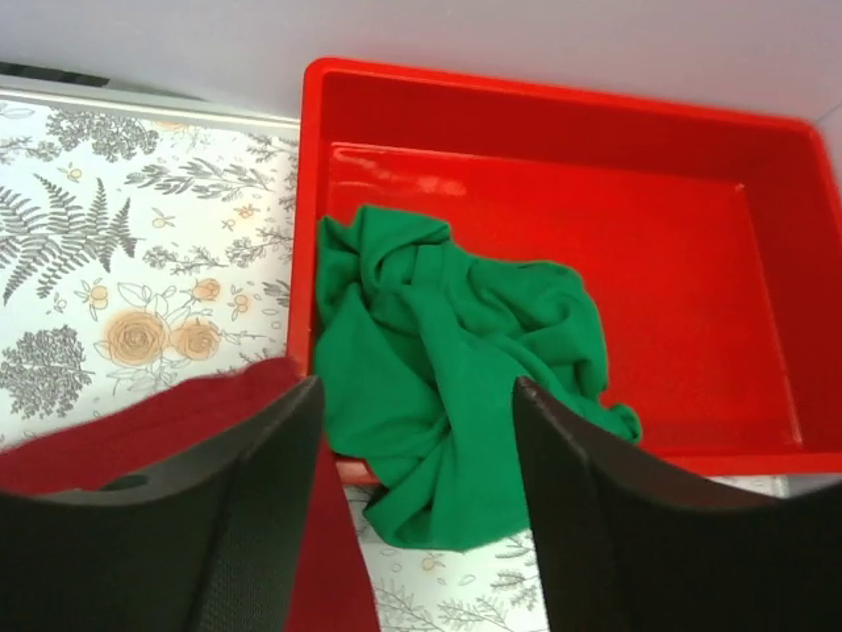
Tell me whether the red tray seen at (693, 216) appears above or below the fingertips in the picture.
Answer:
above
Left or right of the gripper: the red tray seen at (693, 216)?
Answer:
right
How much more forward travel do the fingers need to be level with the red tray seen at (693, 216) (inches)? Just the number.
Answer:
12
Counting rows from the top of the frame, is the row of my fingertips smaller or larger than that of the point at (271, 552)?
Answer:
smaller
